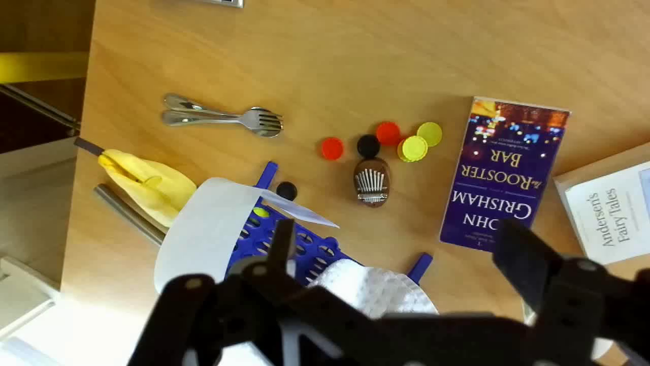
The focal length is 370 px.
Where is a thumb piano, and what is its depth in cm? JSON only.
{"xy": [372, 181], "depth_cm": 49.7}
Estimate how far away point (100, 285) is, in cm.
73.7
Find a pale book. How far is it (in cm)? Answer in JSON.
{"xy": [609, 208], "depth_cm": 43.4}
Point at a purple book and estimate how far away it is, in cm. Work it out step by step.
Location: (502, 173)
Opposite edges: (485, 251), (521, 104)
Apparent size = sqrt((521 - 485)^2 + (251 - 104)^2) = 151 px
Physical size: about 18.9 cm
Depth = focal length * physical size / apparent size = 370 * 18.9 / 151 = 46.3 cm
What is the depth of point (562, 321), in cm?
8.5
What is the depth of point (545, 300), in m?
0.09
